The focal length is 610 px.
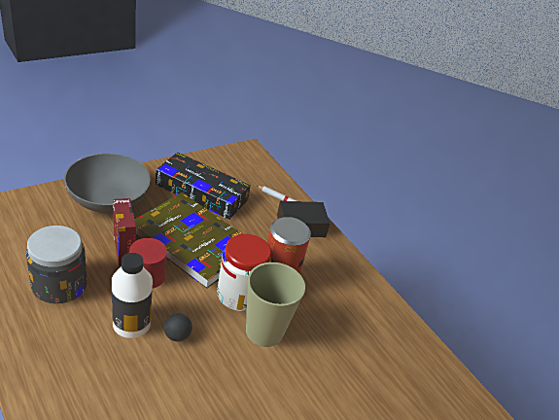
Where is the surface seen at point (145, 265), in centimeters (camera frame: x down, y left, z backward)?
(8.8, 21.2, -95.1)

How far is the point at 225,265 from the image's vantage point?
937mm

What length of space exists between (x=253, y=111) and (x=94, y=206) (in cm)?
179.5

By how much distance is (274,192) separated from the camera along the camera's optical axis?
3.994 ft

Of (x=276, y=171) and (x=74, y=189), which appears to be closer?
(x=74, y=189)

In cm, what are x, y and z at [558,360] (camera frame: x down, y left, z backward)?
(48.2, -89.4, -195.0)

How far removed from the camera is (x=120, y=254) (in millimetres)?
996

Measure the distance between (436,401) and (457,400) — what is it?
0.117 ft

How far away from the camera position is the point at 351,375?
925 mm

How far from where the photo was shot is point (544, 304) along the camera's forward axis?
84.12 inches

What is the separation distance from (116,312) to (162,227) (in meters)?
0.231

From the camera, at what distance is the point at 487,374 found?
1.854 metres

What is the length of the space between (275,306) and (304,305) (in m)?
0.168

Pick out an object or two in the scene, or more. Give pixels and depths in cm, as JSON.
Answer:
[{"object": "jar", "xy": [239, 268], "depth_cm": 92.1}, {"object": "bowl", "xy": [106, 181], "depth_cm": 116.3}, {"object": "block", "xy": [307, 215], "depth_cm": 114.2}]

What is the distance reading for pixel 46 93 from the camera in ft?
8.552

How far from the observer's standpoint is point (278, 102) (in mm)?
2878
